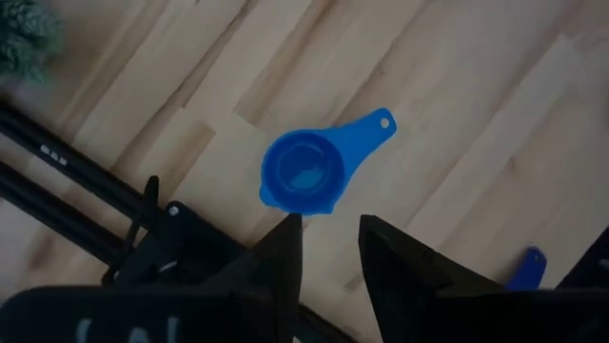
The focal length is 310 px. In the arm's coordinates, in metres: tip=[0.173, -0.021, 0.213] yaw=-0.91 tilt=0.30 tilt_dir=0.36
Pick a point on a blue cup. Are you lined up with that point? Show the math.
Blue cup: pixel (309, 171)
Going straight down, the gripper lands at: (298, 179)
Offset right in the picture ≈ 0.013 m
Offset up in the picture ≈ 0.008 m
Picture right, in the arm's axes = (cos(yaw), sin(yaw)) = (cos(-0.91), sin(-0.91)) = (0.614, -0.790)
Picture up, in the arm's axes = (-sin(yaw), cos(yaw)) = (0.790, 0.614)
Move = offset right × picture right + offset up × picture up = 0.013 × (0.614, -0.790) + 0.008 × (0.790, 0.614) = (0.014, -0.005) m
Goal = tip + move = (0.173, -0.021) + (0.014, -0.005) = (0.187, -0.026) m
Distance to move = √(0.014² + (-0.005)²) = 0.015 m
Lined up (within 0.02 m)? 0.015 < 0.02, so yes
